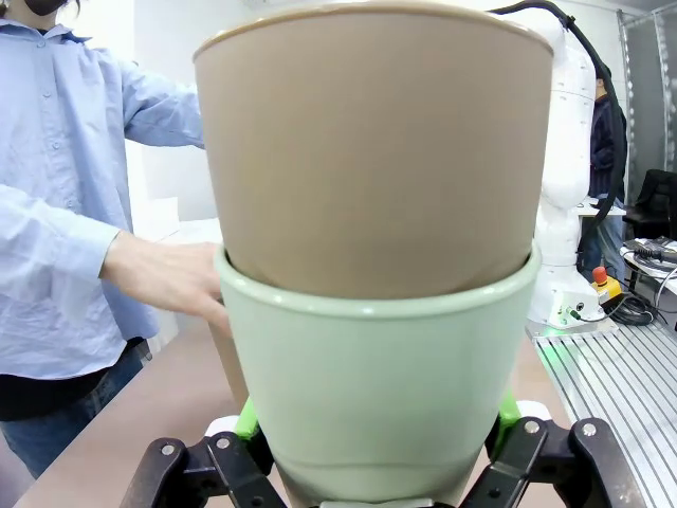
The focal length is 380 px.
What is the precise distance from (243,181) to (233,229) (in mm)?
11

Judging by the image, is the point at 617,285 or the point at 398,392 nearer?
the point at 398,392

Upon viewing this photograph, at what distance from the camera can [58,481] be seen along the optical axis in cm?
30.2

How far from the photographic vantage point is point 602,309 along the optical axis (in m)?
0.812

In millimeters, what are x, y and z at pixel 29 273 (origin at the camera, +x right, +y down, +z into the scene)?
(-292, 12, 278)

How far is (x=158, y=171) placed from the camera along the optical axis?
6.324ft

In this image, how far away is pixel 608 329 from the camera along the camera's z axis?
764 millimetres

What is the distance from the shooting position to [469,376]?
0.223 ft

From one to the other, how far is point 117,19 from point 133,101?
1536 millimetres

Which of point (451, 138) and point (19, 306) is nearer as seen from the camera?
point (451, 138)

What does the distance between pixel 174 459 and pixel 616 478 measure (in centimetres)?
10.8

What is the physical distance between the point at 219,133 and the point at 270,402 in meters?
0.056

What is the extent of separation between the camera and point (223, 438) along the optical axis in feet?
0.315

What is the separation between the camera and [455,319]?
6.0 centimetres

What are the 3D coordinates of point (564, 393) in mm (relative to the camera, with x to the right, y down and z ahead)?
(415, 244, 594)

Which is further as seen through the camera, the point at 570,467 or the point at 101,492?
the point at 101,492

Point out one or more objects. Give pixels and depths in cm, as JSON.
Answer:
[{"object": "mint cup", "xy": [381, 393], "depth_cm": 6.6}]

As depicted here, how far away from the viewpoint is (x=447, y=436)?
2.96 inches
